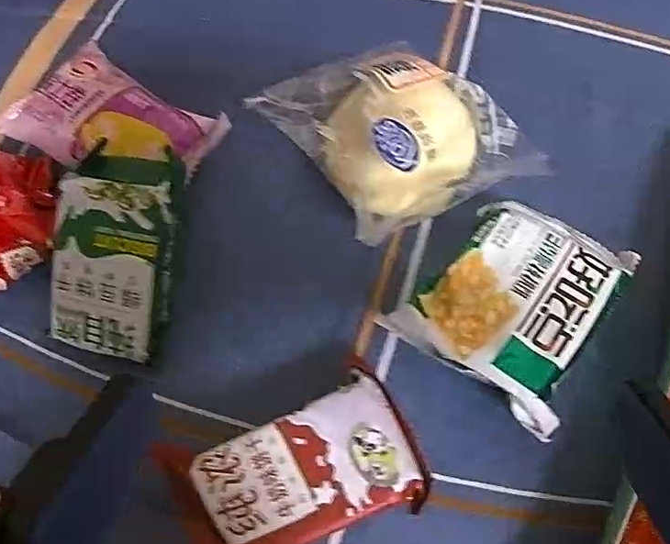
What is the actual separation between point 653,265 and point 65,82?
260 mm

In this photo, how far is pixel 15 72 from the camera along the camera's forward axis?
274 millimetres

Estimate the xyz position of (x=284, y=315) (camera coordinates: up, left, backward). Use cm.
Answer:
(-1.6, 1.8, -20.7)

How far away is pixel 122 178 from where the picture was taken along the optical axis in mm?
182

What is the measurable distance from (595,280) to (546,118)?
91 millimetres

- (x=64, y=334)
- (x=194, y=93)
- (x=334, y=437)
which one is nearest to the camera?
(x=334, y=437)

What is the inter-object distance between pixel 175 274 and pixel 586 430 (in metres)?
0.165

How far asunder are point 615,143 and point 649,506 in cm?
18.3

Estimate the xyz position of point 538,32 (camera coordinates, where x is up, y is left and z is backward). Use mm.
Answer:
(119, -101, -250)

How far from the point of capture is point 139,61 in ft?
0.870

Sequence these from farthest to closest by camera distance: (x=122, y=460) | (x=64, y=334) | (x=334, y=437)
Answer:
(x=64, y=334) → (x=334, y=437) → (x=122, y=460)

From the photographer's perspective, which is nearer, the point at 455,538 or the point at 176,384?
the point at 455,538

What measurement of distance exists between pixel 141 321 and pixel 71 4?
23.3 centimetres

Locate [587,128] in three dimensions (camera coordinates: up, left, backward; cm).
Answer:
(6.3, -11.2, -22.6)

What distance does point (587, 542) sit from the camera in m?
0.164

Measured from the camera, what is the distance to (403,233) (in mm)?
216

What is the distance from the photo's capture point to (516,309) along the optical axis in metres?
0.173

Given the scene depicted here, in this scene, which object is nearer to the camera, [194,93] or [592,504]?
[592,504]

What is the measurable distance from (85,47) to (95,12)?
0.030m

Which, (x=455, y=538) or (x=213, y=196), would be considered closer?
(x=455, y=538)

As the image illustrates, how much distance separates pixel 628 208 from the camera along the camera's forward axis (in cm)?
21.0

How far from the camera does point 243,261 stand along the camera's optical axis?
217 millimetres

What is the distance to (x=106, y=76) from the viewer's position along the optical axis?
218mm
